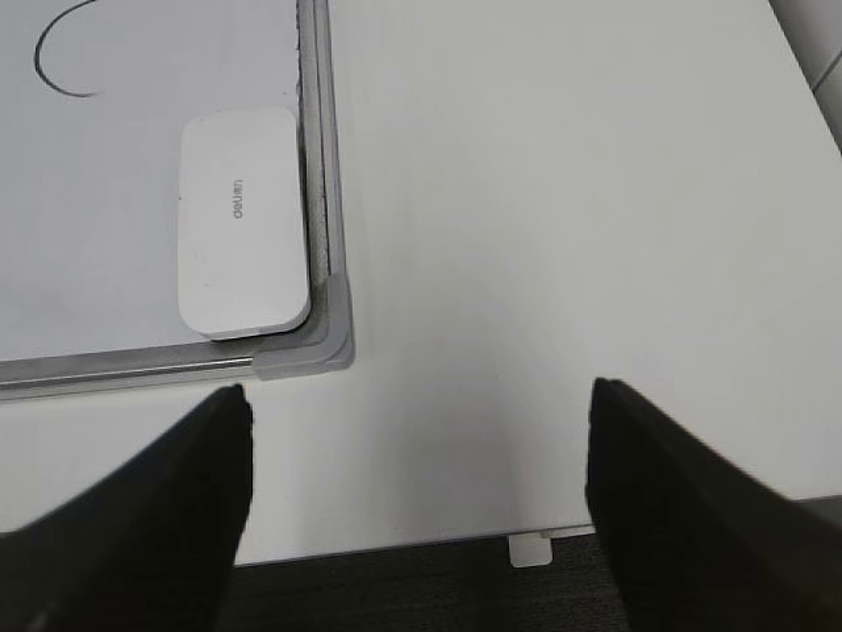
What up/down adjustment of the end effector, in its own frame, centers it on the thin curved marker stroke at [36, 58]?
Up: 1.5 in.
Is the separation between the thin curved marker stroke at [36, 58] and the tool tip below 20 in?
Yes.
